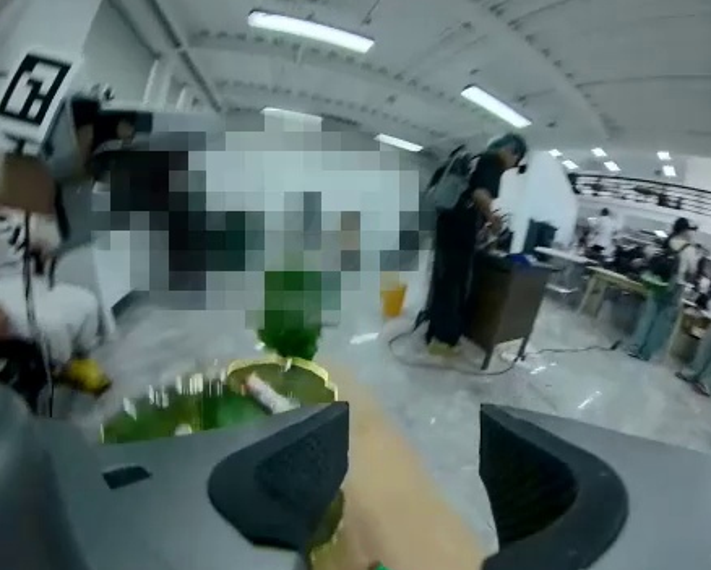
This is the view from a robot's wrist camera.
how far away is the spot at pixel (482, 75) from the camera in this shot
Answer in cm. 221.1 centimeters
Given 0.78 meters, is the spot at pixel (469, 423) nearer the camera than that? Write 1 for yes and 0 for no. 0
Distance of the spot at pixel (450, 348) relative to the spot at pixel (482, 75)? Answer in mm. 3244 millimeters
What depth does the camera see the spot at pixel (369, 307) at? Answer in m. 2.301 meters
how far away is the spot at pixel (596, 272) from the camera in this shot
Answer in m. 2.174 meters
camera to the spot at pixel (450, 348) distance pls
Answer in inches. 63.3 inches
